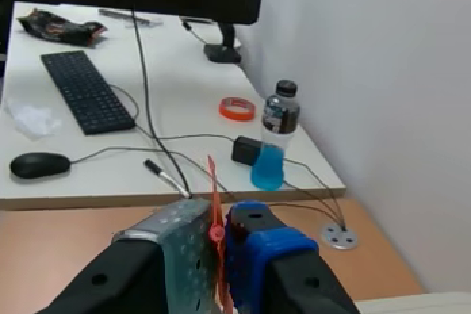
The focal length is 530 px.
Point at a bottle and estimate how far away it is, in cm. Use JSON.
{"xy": [282, 111], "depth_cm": 98.4}
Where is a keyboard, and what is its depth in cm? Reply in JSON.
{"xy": [98, 110], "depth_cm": 118.5}
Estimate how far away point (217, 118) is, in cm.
128.2
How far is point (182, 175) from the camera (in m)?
1.061
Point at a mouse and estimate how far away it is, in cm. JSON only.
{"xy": [38, 164], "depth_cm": 97.2}
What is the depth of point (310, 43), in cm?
128.3
